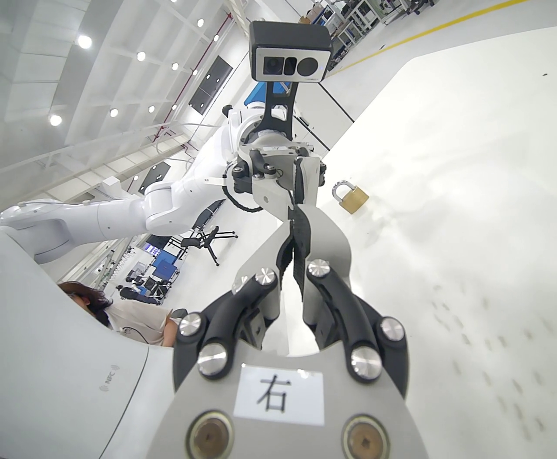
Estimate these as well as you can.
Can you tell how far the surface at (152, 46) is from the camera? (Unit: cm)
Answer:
409.8 centimeters.
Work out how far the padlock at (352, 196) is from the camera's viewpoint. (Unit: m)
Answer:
0.368 meters.
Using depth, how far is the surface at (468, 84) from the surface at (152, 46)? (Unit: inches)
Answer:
230.0 inches.
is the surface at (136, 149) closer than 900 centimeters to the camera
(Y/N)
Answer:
Y.
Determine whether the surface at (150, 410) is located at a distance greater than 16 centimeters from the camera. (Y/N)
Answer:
Y.
